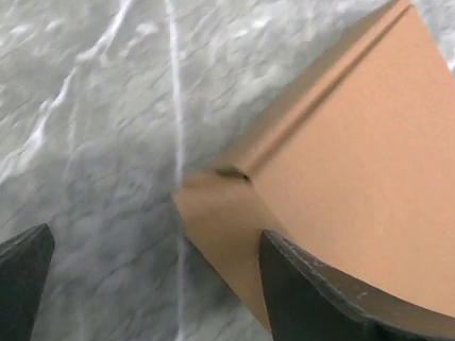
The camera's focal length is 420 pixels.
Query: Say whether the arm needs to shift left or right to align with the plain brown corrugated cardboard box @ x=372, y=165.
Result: Right
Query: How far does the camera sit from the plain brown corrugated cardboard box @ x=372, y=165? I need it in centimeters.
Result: Roughly 17.9 centimeters
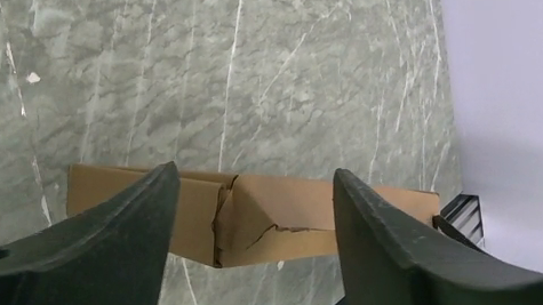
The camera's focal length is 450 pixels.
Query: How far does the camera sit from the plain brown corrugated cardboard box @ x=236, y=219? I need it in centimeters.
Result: Roughly 16.5 centimeters
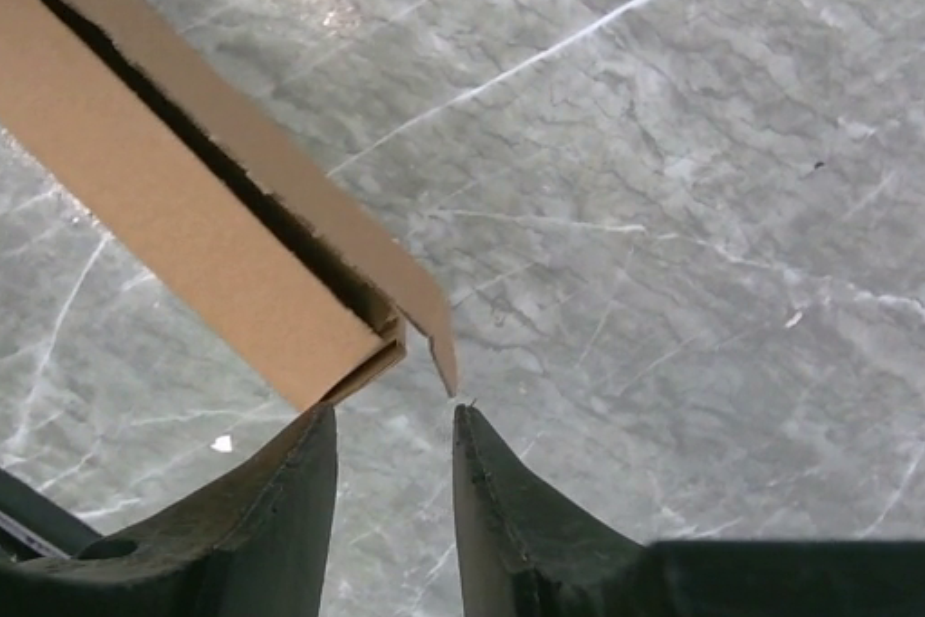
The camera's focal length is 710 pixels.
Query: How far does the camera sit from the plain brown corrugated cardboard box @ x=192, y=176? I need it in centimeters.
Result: Roughly 16.1 centimeters
